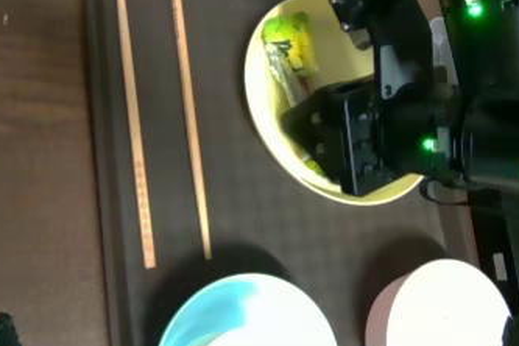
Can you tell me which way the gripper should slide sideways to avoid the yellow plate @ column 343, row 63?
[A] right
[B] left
B
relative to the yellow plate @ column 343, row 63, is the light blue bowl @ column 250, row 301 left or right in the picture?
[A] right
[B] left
B
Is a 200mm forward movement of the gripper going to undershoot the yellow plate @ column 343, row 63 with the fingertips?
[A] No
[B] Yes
B
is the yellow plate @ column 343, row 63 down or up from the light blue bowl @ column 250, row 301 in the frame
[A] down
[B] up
B
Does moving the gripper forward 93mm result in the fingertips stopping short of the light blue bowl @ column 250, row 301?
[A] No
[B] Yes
B
